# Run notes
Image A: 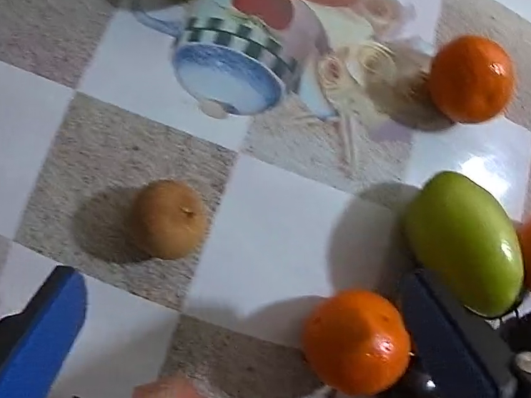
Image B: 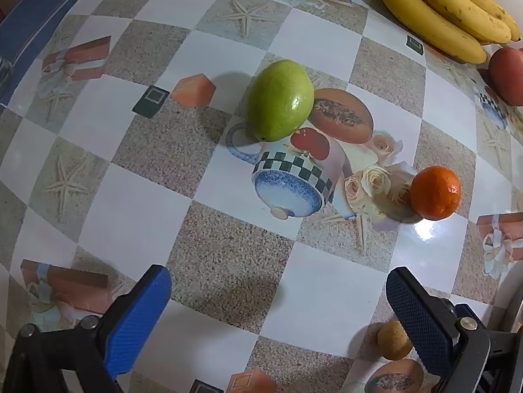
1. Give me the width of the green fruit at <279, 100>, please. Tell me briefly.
Around 39 millimetres across.
